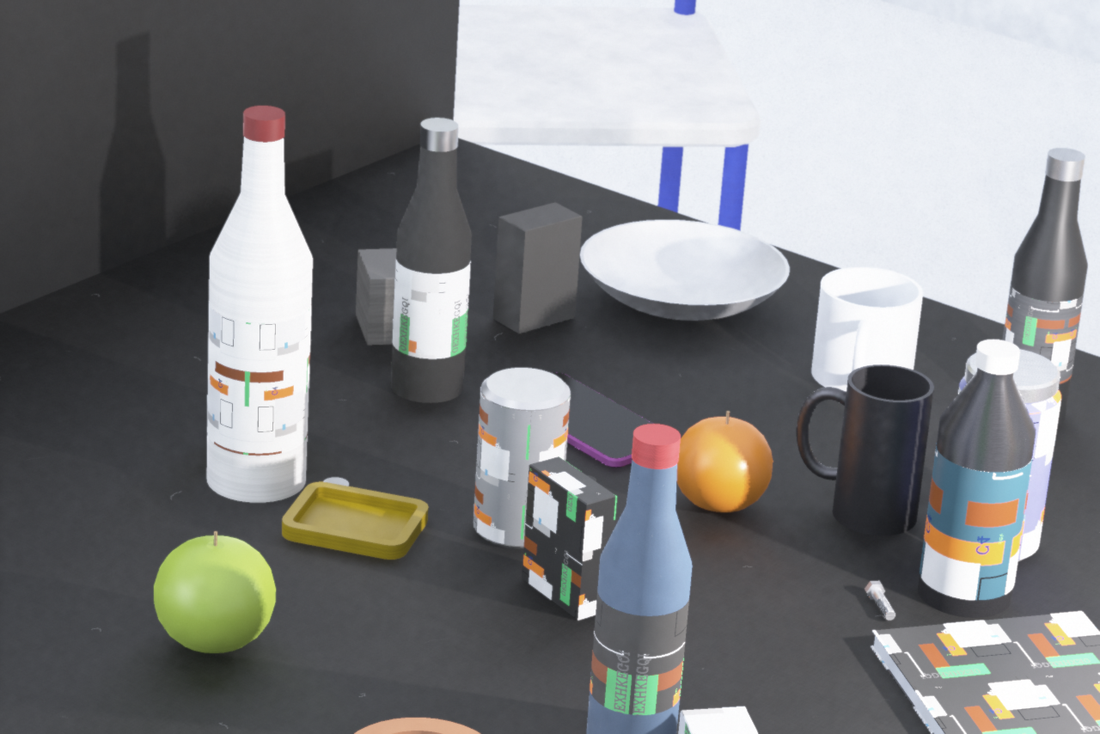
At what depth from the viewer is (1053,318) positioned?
2440 millimetres

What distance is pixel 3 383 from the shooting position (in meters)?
2.442

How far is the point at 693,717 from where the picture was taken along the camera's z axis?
1979 mm

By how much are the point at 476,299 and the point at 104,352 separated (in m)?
0.341

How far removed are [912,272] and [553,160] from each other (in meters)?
0.625

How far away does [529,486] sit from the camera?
2.171 metres

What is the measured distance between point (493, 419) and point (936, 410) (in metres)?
0.469

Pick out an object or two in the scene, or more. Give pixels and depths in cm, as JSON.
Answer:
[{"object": "bottle", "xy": [1051, 272], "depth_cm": 242.4}, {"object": "bowl", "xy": [684, 268], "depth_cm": 272.2}]

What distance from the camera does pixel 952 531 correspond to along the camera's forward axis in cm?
217.2

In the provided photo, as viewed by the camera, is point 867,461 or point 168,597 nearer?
point 168,597

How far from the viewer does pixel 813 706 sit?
207.2cm

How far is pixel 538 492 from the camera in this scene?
2.164 meters

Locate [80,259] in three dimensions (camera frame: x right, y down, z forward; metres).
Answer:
(-0.409, -0.094, 2.623)

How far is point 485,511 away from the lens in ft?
7.352

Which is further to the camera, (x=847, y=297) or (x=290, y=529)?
(x=847, y=297)

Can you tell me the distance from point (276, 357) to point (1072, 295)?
65.9 cm

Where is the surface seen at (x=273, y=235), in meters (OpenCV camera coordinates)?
(-0.202, -0.096, 2.208)

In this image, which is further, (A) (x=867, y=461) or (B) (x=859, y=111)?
(B) (x=859, y=111)
